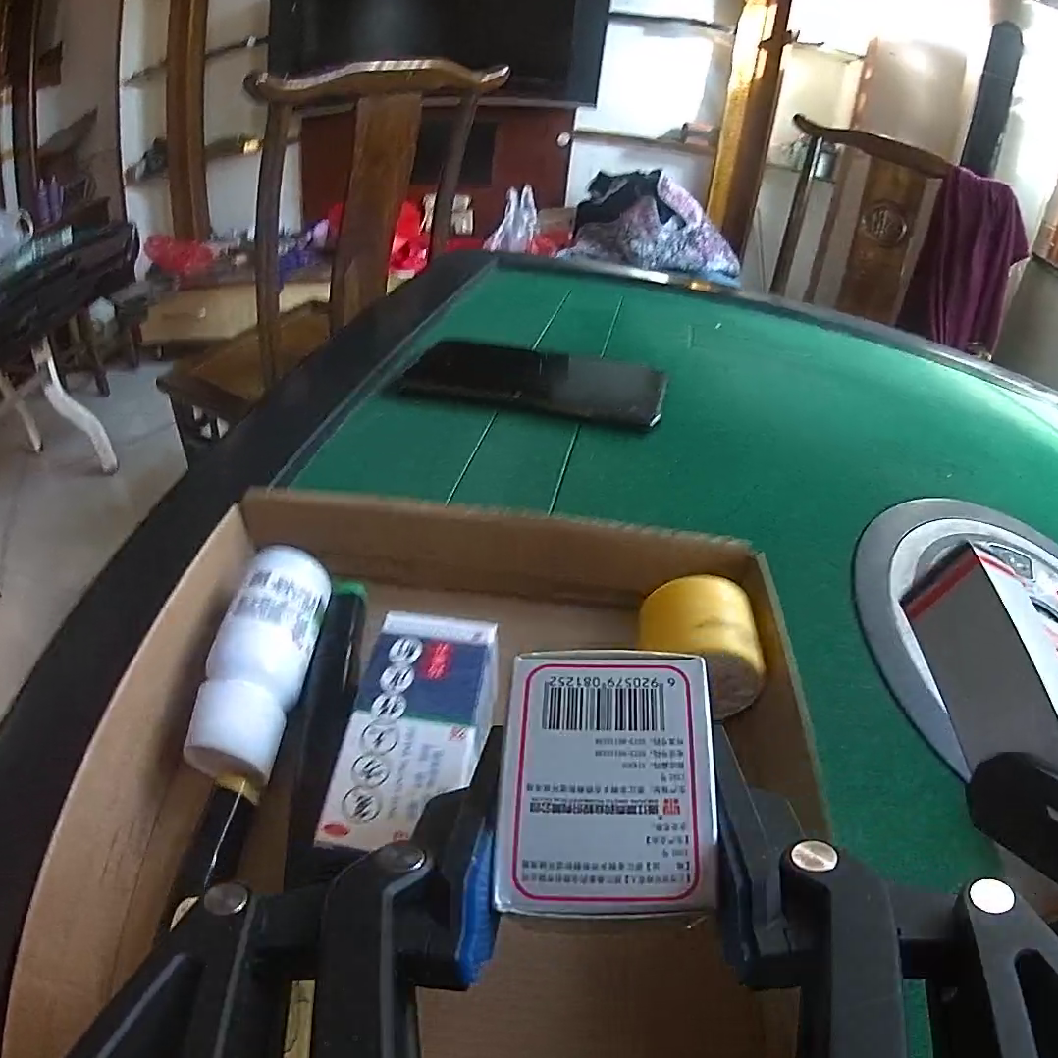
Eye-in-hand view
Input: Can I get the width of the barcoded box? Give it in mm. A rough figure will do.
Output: I'd estimate 32 mm.
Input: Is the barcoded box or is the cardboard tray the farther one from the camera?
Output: The cardboard tray is the more distant one.
